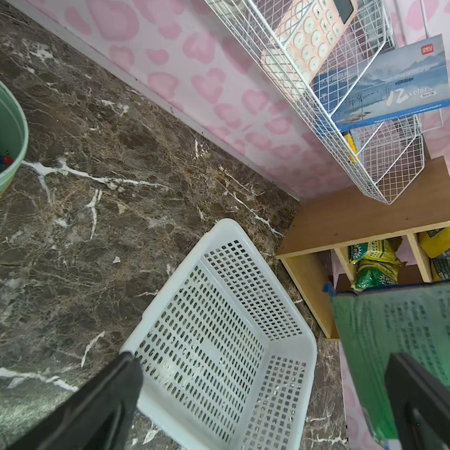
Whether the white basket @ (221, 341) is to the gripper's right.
No
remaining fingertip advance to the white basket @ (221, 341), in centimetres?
For the fingertips to be even with the white basket @ (221, 341), the arm must advance 27.2 cm.
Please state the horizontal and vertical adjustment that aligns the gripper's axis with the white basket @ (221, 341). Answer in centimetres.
The in-plane displacement from the gripper axis to the white basket @ (221, 341) amounts to 7.8 cm left and 32.2 cm down.
